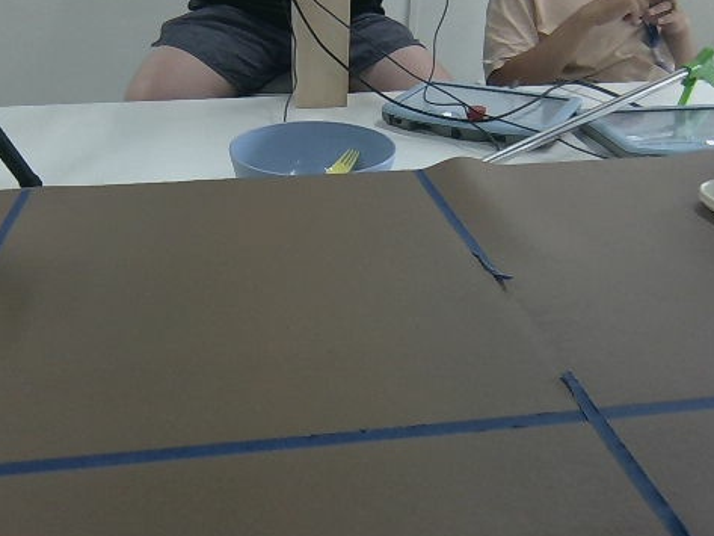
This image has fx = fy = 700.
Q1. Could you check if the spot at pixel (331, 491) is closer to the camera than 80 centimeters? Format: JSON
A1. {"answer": true}

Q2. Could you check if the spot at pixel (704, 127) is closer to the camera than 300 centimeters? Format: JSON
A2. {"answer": true}

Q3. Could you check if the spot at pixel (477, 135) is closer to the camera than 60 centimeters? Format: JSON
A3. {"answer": false}

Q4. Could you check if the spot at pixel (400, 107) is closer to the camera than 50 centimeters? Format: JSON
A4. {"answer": false}

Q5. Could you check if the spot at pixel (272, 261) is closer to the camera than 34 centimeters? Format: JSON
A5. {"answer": false}

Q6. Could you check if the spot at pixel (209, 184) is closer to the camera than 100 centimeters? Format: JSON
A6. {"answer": true}

